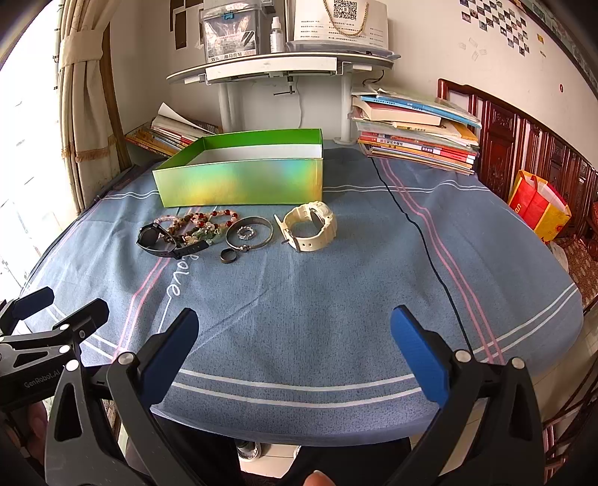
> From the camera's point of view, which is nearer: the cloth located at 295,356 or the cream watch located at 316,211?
The cloth
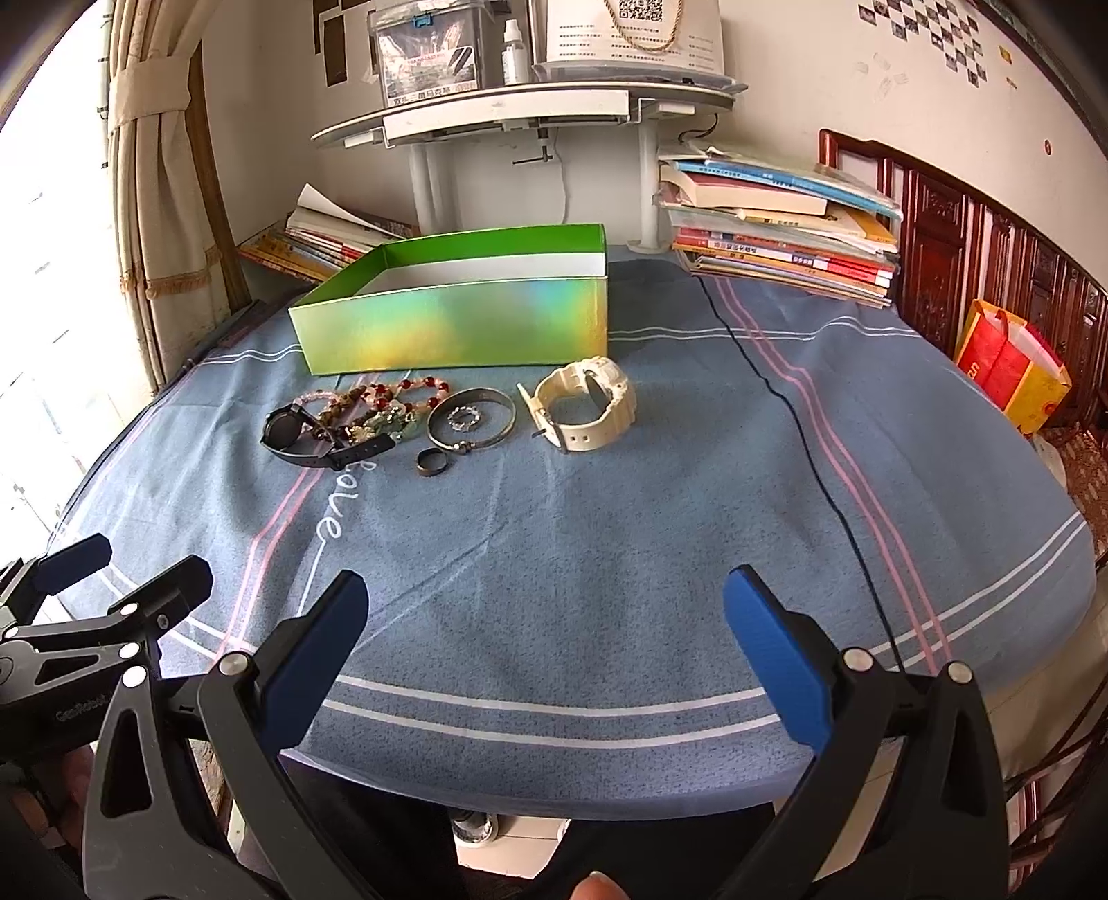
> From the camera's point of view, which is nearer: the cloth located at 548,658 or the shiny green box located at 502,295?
The cloth
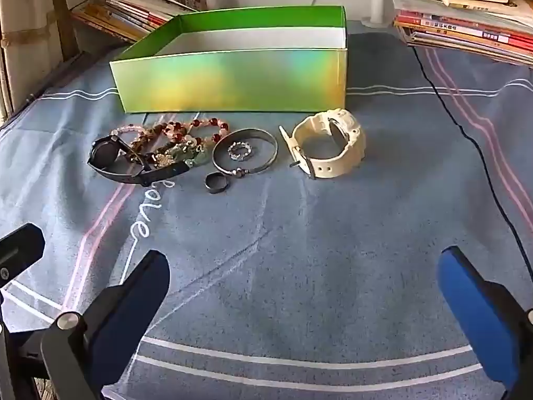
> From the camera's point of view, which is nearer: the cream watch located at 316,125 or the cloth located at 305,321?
The cloth
